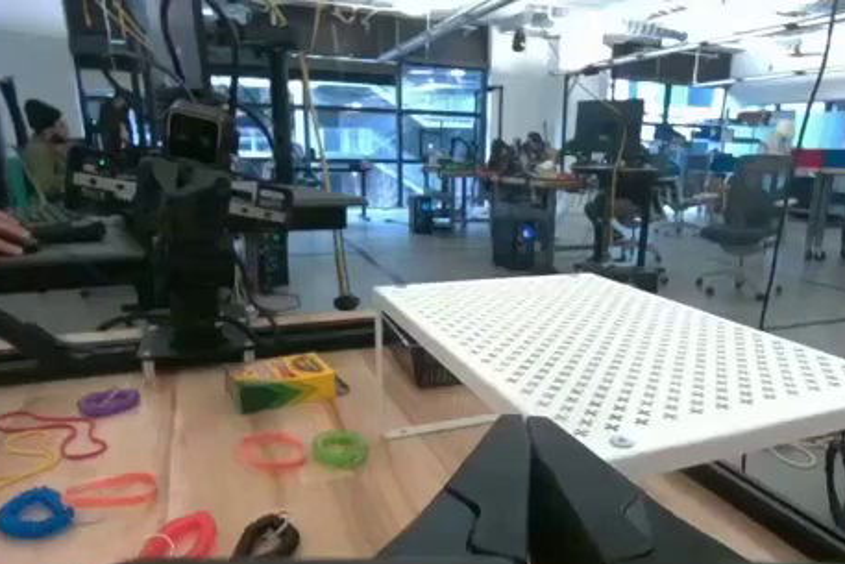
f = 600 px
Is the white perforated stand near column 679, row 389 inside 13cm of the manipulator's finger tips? no
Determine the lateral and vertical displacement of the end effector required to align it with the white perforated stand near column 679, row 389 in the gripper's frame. 9.4cm to the right, then 7.8cm down
